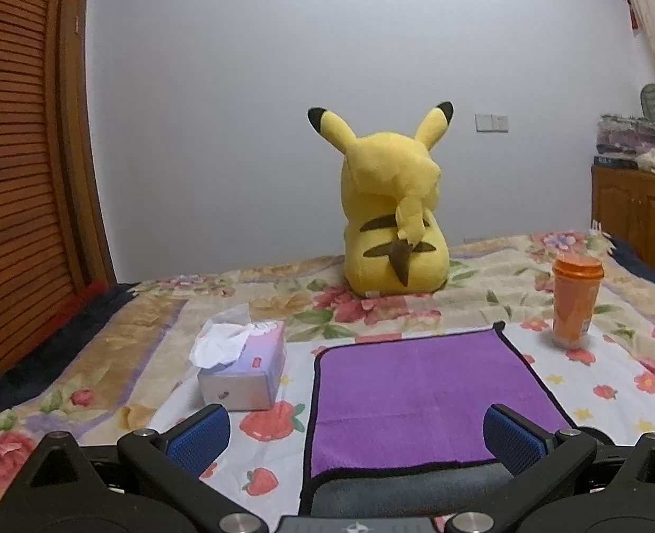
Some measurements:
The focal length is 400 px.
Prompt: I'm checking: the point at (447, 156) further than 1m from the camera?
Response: Yep

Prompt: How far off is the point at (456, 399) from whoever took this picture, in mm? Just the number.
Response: 435

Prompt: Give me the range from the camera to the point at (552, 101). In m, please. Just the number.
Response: 1.658

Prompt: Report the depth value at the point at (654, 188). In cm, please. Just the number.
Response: 124.9

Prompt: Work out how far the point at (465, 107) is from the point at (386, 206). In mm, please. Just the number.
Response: 1209

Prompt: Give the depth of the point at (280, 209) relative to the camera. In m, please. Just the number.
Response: 1.842

